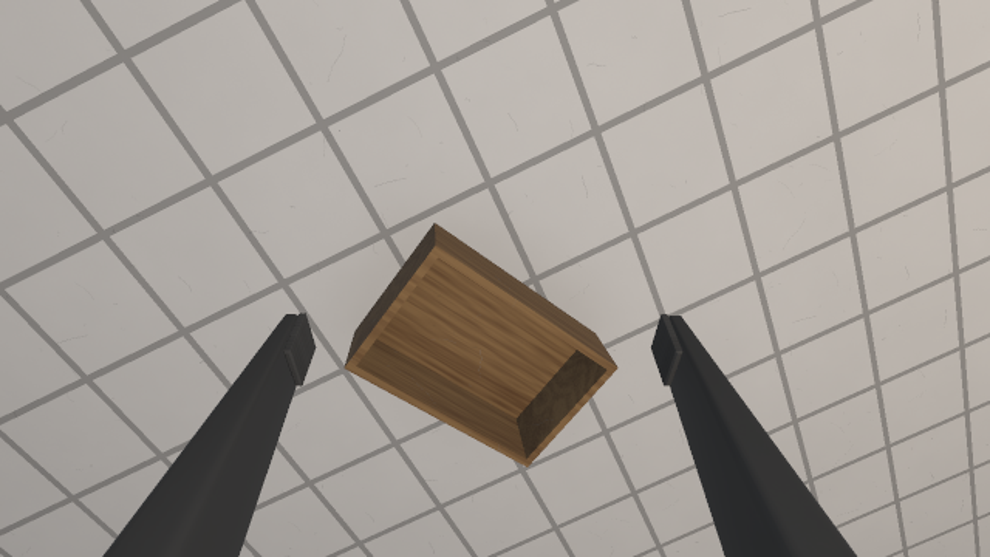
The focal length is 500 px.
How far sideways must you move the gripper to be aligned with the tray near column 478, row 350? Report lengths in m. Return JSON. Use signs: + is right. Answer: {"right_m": -0.005}
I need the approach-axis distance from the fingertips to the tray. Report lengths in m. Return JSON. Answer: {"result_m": 0.083}
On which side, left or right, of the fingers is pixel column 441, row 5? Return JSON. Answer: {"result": "left"}
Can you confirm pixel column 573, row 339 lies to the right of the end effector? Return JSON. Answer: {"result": true}
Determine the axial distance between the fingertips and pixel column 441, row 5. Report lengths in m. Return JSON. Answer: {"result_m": 0.134}
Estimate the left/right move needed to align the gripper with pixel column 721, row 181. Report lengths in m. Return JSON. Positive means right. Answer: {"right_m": 0.124}
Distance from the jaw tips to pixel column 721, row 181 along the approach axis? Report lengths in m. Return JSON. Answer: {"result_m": 0.126}
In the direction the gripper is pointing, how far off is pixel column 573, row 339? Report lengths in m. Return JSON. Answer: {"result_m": 0.061}
